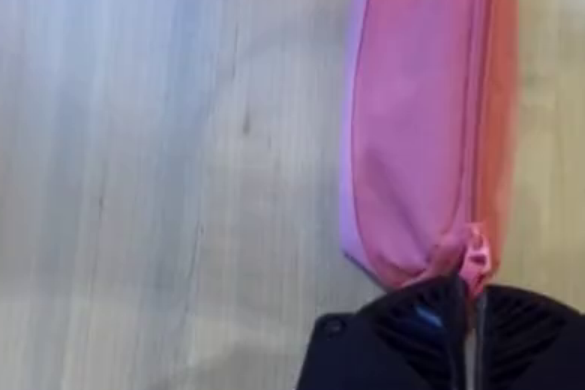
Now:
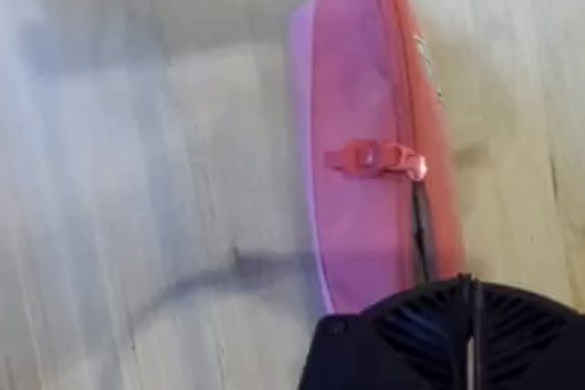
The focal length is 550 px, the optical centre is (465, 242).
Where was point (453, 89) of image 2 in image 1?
[529, 6]
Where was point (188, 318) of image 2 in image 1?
[176, 180]
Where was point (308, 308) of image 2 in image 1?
[315, 204]
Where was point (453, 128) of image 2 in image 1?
[521, 47]
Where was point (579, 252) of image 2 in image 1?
out of view
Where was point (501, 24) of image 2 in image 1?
out of view
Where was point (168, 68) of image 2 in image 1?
out of view
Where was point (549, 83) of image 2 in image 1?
out of view
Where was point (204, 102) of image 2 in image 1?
out of view
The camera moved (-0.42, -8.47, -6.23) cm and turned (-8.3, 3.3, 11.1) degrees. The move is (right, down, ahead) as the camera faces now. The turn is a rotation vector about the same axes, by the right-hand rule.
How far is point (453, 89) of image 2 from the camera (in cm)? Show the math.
Same point in image 1: (529, 6)
Lens distortion: small
Without the rotation = (529, 6) rotated by (8.3, -3.3, -11.1) degrees = (443, -100)
Disparity in y = -100 − 89 = -189 px
Pixels from centre = -100 − 242 = -342 px
Depth = (focal length × move down − pixels from centre × move ahead) / disparity = (550 × (-8.47) − (-342) × (-6.23)) / (-189) = (-4658.5 − 2130.66) / (-189) = -6789.16 / (-189) = 35.9 cm
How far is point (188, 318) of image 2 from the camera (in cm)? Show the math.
Same point in image 1: (176, 180)
Lens distortion: small
Without the rotation = (176, 180) rotated by (8.3, -3.3, -11.1) degrees = (113, 158)
Disparity in y = 158 − 318 = -160 px
Pixels from centre = 158 − 242 = -84 px
Depth = (focal length × move down − pixels from centre × move ahead) / disparity = (550 × (-8.47) − (-84) × (-6.23)) / (-160) = (-4658.5 − 523.32) / (-160) = -5181.82 / (-160) = 32.4 cm
